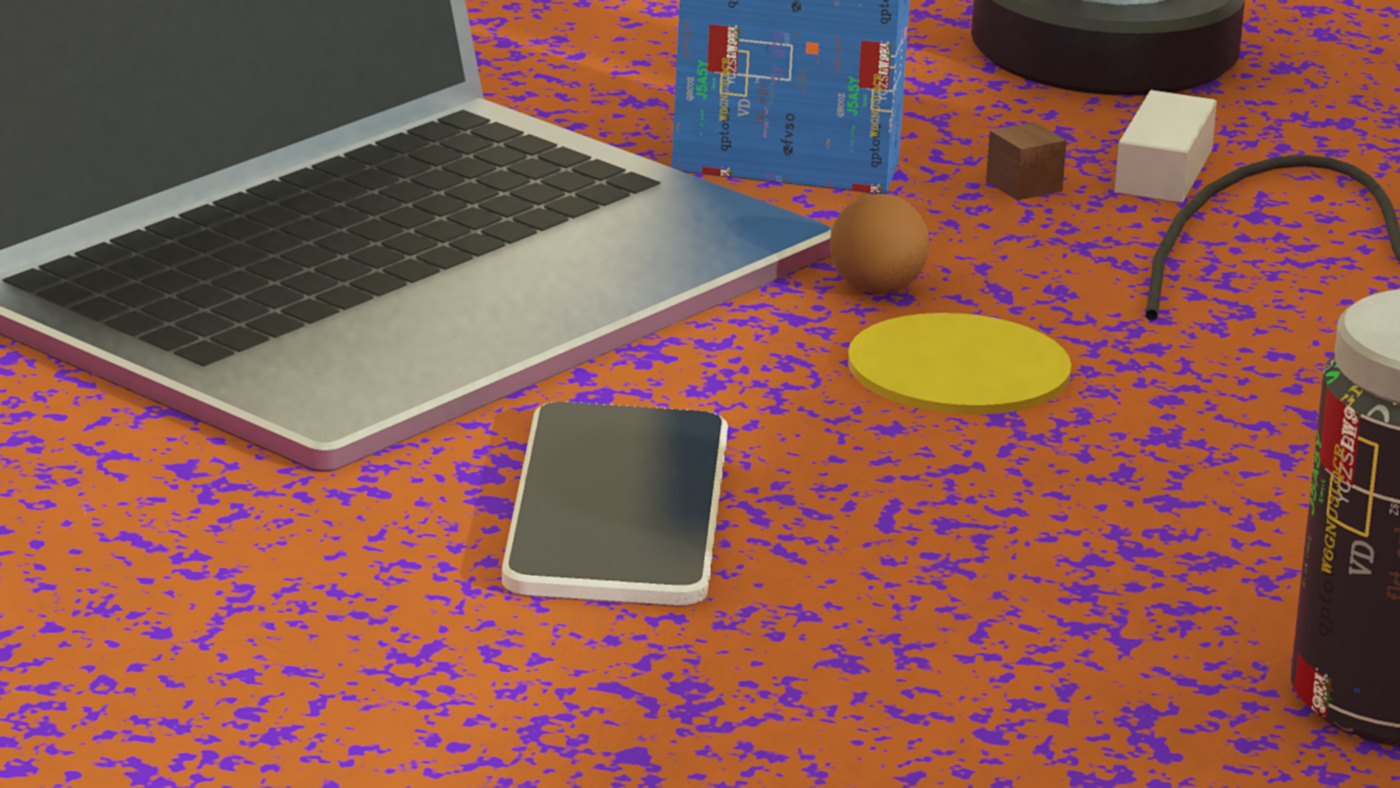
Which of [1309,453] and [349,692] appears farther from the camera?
[1309,453]

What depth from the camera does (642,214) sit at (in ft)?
6.70

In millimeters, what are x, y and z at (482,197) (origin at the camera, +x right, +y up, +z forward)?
(-89, 80, 2047)

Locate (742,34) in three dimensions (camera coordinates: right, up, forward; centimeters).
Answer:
(1.8, 14.9, 208.6)

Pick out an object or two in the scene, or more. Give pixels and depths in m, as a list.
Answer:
- ball (879,243): 1.985 m
- box (1165,146): 2.104 m

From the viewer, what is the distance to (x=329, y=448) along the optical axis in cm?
183.1

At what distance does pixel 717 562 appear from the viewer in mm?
1784

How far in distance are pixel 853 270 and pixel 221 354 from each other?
262mm

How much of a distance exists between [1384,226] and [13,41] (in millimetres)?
575

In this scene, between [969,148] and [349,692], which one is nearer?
[349,692]

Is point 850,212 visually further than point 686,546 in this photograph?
Yes

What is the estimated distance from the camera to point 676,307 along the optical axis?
1967 mm

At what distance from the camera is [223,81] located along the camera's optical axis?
80.31 inches

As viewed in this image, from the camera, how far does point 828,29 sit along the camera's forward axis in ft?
6.82

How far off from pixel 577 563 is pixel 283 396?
6.49 inches

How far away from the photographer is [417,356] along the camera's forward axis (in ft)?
6.25

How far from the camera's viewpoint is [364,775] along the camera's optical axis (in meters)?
1.63

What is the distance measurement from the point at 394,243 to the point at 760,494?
9.38 inches
